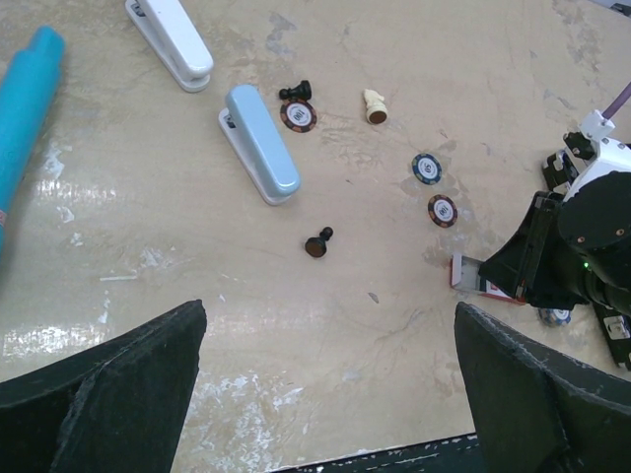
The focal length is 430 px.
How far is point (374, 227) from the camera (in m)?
0.449
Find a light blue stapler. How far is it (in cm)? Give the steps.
Pixel: (245, 120)
Edges: (230, 91), (285, 200)
Size in the image = sqrt((285 - 230)**2 + (200 - 91)**2) = 122 px
Physical size ~ 10.4 cm
Depth = focal length * physical size / size in the image = 430 * 10.4 / 122 = 36.7 cm
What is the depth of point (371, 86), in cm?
50.4
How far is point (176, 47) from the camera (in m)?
0.366
